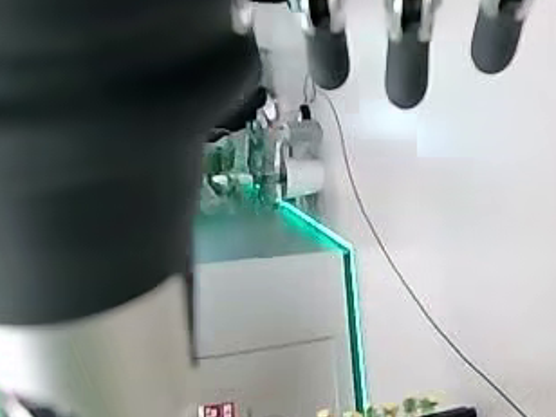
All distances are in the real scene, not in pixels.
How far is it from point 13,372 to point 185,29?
0.179 ft

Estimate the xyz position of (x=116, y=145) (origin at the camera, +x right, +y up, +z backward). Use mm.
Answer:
(-19, 7, -69)

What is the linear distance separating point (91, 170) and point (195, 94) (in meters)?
0.01

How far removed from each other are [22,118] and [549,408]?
4.312ft

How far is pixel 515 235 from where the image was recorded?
4.059 feet

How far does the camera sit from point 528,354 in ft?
3.96

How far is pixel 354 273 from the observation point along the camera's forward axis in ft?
7.29

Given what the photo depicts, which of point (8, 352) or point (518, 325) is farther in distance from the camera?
point (518, 325)

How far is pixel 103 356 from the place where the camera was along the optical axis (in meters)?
0.09

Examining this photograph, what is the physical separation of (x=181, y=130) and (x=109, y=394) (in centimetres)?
4.2

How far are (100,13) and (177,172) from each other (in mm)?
22

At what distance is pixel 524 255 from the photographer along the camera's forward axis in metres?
1.21

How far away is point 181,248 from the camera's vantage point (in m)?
0.09

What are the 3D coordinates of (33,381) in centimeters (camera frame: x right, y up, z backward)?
(-3.5, -2.5, -8.5)

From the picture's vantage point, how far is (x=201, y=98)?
0.07 meters

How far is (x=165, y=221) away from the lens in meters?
0.08

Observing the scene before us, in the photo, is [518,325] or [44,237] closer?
[44,237]

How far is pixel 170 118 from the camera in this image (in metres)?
0.07

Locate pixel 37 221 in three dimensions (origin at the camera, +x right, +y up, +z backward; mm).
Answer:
(-29, -2, -72)

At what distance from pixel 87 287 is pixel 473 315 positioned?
4.800 feet
